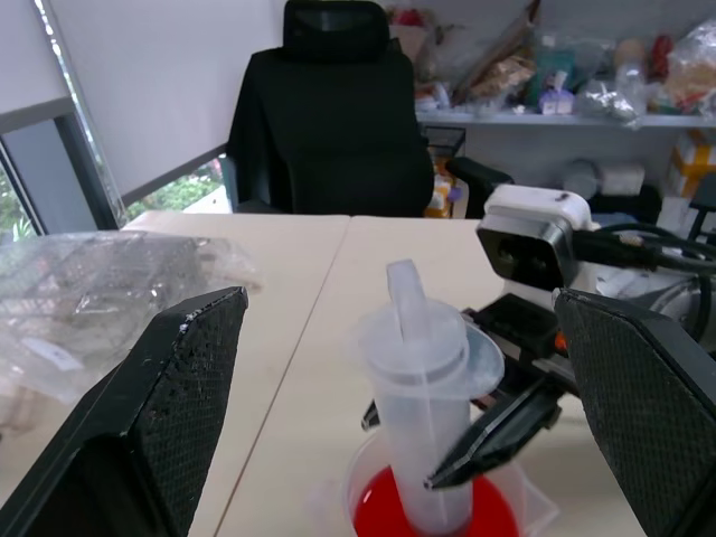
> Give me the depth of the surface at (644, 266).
Maybe 0.193 m.
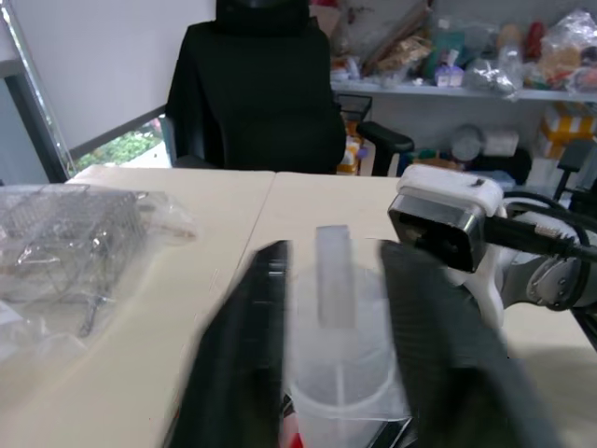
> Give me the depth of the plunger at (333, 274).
Maybe 0.104 m.
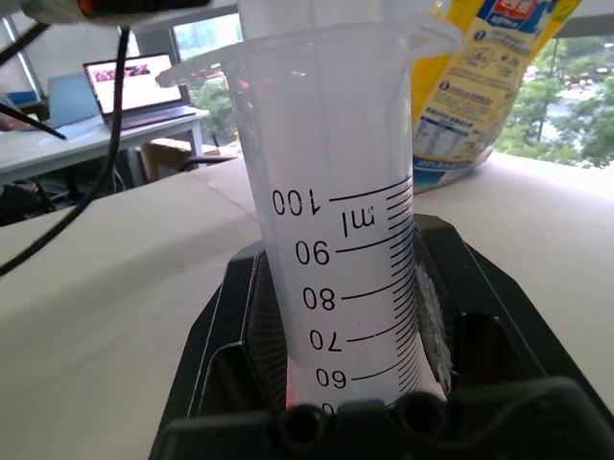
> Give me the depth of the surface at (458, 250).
Maybe 0.071 m.
